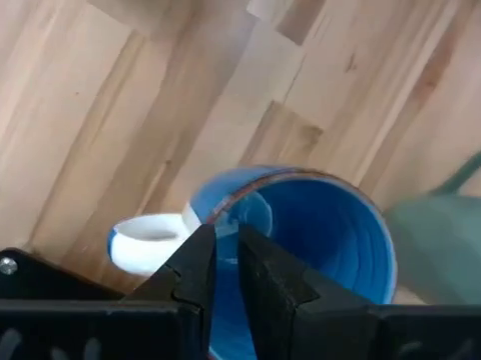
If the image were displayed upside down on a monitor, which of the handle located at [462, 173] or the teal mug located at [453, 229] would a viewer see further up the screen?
The teal mug.

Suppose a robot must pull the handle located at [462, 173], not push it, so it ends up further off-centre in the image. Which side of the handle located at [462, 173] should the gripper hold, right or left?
Right.

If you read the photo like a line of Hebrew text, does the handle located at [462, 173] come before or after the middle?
Before.

